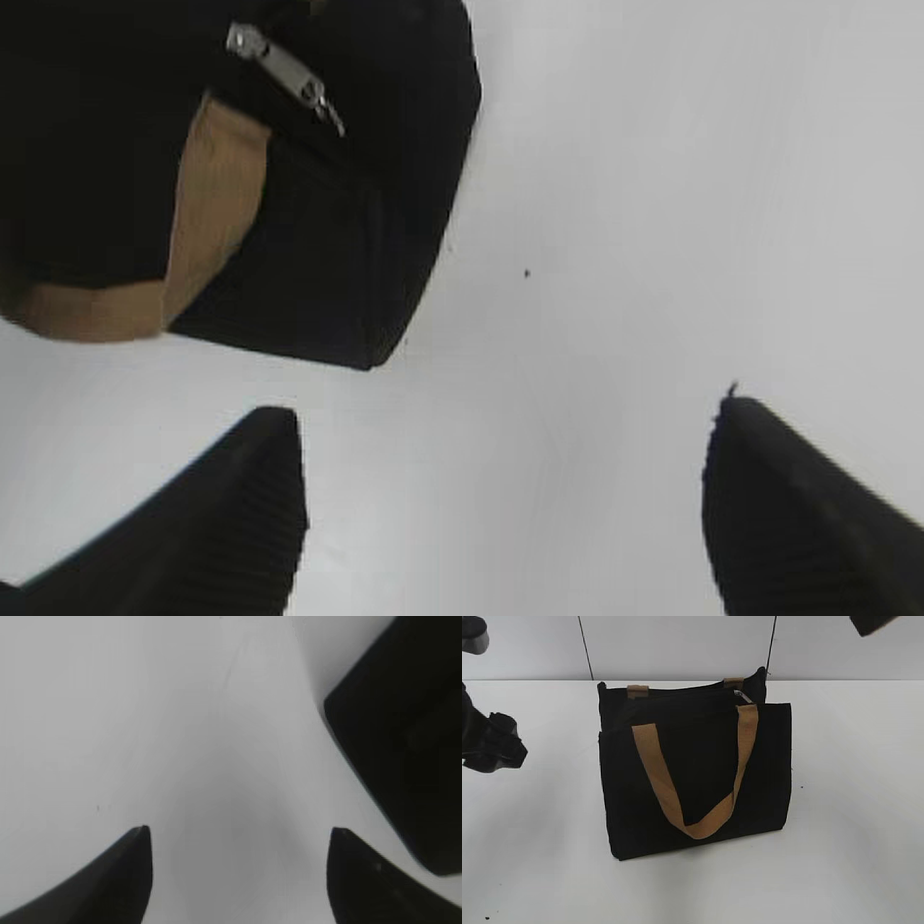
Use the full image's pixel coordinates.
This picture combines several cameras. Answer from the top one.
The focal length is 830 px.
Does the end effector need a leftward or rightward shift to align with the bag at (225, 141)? left
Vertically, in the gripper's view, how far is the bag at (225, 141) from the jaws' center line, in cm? 1.1 centimetres up
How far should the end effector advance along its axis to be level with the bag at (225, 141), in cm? 15.2 centimetres
